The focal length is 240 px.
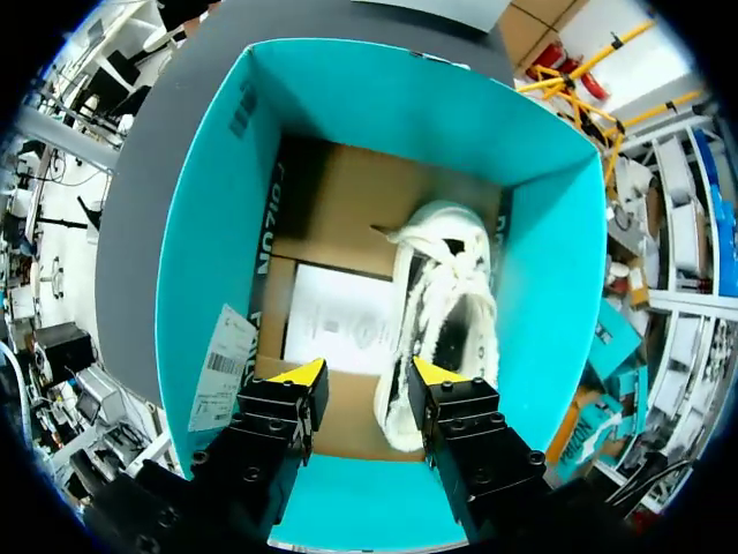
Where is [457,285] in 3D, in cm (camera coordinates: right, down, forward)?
(6.7, 0.9, 18.4)

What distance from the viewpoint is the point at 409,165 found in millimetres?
255

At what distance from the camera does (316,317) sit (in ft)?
0.839

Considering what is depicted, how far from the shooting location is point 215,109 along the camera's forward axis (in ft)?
0.322

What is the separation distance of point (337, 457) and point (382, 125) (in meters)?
0.390

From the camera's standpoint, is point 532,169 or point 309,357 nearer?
point 532,169

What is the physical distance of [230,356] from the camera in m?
0.180

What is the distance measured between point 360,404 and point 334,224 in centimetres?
20.9

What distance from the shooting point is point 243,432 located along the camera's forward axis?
0.061 meters

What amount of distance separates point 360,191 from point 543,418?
282 millimetres

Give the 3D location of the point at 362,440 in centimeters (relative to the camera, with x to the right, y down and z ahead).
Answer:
(-1.1, 21.3, 26.2)

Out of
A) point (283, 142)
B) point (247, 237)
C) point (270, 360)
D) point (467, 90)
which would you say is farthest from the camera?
point (270, 360)

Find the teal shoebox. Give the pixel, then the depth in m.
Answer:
(209, 231), 0.133 m

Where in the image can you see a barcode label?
(225,369)

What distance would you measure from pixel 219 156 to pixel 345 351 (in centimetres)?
22.2

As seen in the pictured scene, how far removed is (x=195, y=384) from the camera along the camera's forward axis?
0.423 ft

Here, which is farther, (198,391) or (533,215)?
(533,215)

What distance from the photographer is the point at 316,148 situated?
246 mm

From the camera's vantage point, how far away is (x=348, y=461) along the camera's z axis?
0.837 ft
